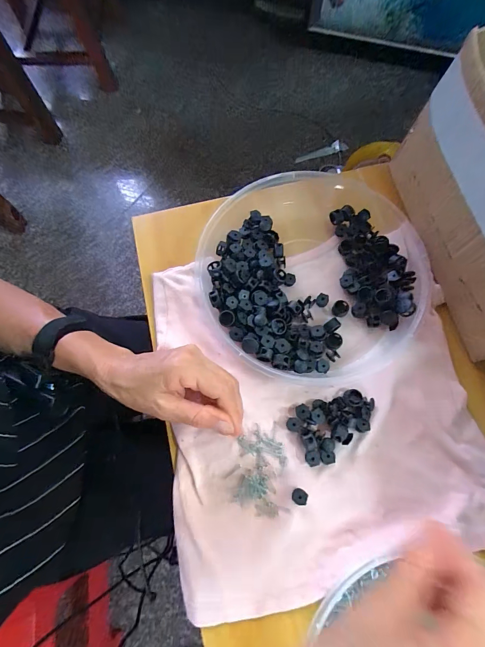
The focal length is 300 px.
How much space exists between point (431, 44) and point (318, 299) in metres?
1.32

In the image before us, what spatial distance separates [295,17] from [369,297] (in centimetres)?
148.2

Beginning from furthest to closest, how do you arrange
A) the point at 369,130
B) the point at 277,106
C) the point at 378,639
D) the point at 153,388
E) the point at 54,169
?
the point at 369,130
the point at 277,106
the point at 54,169
the point at 153,388
the point at 378,639

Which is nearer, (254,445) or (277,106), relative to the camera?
(254,445)

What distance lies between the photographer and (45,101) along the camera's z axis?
0.98m

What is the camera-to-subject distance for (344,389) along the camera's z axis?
308mm

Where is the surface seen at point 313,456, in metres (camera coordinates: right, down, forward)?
(0.066, 0.124, 0.282)

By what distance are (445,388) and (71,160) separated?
1202 mm

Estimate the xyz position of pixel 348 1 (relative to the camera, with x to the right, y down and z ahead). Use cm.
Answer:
(35.7, -108.1, 101.7)

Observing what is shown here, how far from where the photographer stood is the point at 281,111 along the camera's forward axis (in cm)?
117.6

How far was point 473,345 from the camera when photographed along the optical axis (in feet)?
1.02

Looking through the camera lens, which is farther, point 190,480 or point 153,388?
point 190,480

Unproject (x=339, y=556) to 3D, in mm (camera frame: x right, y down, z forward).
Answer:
(84, 203, 264)

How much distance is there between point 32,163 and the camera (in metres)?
1.05

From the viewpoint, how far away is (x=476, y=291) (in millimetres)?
288

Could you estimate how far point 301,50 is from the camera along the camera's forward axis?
3.612ft

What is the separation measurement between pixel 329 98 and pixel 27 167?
115.0cm

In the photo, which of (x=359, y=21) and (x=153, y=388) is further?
(x=359, y=21)

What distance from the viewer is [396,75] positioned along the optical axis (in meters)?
1.14

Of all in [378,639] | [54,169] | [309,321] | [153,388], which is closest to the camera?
[378,639]

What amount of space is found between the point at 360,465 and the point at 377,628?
15.3 centimetres

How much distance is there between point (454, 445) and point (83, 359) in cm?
36.1

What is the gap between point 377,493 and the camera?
0.918 ft
